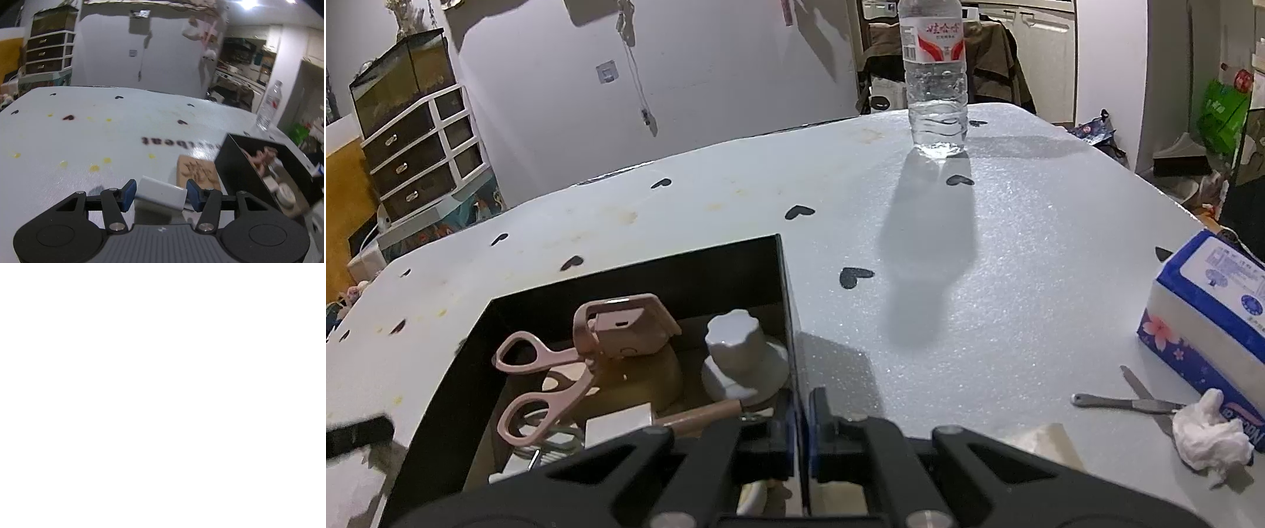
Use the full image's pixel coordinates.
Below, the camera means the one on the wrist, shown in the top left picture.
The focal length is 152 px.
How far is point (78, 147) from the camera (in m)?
0.233
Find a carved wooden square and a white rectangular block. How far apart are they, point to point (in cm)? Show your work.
Carved wooden square: pixel (197, 172), depth ≈ 21.8 cm
White rectangular block: pixel (162, 192), depth ≈ 13.1 cm
Offset in the image plane ≈ 5.3 cm
Depth offset = 21.8 − 13.1 = 8.7 cm
Straight-line distance = √(offset in the image plane² + depth offset²) = √(5.3² + 8.7²) = 10.2 cm
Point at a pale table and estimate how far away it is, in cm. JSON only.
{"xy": [81, 141], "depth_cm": 24.7}
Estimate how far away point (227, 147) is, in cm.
23.0
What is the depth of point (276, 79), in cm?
137.1
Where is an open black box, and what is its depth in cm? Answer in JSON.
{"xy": [229, 162], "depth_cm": 22.3}
